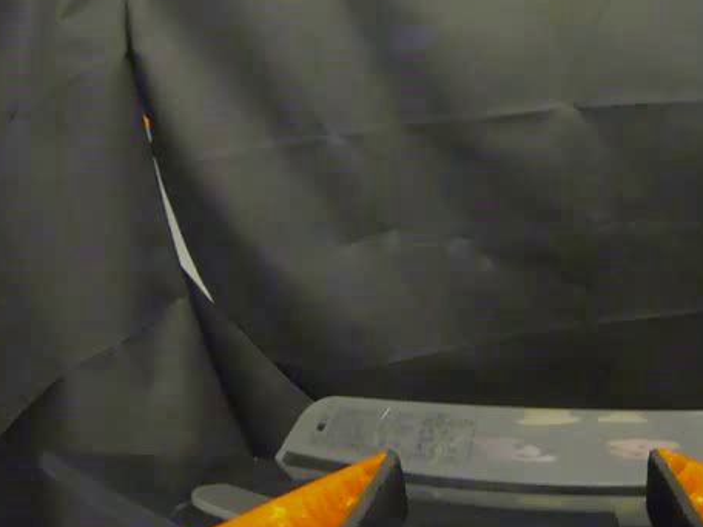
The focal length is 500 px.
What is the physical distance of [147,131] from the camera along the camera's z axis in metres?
0.67

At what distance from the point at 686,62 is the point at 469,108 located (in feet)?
1.03

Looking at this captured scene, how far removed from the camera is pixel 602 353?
0.76 m

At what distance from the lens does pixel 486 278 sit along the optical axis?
0.74 meters

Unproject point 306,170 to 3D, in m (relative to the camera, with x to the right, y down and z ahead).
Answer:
(-0.069, -0.145, 0.695)

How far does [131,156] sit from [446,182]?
0.45 meters

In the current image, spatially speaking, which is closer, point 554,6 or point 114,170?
point 554,6

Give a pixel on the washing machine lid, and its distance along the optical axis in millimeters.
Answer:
(524, 443), 335 millimeters

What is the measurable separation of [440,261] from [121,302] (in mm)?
476

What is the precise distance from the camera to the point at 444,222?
28.24 inches

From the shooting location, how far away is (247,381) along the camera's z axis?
0.80 metres

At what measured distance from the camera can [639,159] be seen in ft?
1.98

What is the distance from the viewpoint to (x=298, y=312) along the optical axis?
0.79 meters

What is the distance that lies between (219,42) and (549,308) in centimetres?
67.3

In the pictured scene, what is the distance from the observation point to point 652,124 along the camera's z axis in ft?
1.89

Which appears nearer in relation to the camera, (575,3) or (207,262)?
(575,3)

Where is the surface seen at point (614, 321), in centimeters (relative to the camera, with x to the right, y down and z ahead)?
(41.7, 11.1, 72.9)

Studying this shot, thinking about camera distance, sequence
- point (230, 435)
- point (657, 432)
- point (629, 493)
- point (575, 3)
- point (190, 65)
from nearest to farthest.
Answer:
point (629, 493), point (657, 432), point (575, 3), point (190, 65), point (230, 435)
